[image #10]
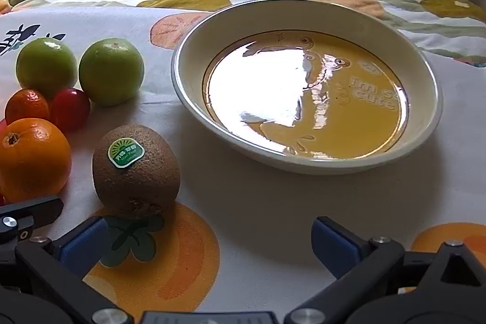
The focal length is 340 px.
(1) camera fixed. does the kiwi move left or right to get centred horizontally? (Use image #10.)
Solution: Right
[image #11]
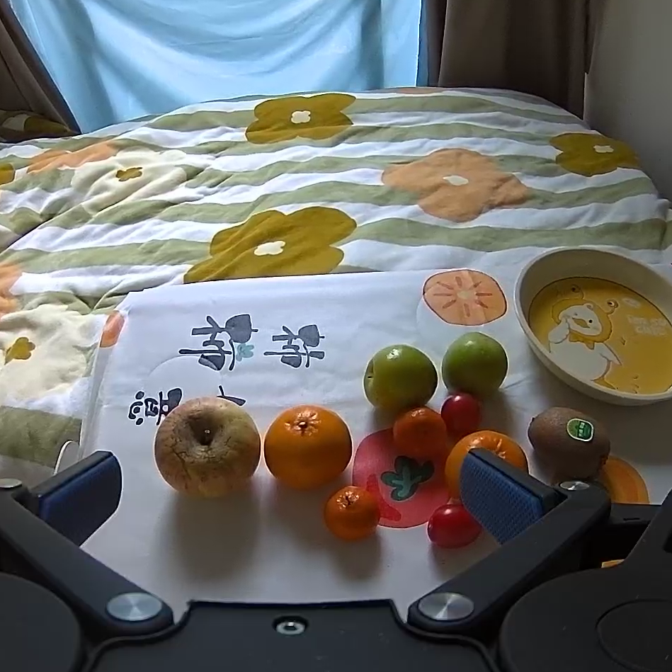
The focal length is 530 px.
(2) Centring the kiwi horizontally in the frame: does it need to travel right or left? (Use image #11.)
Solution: Left
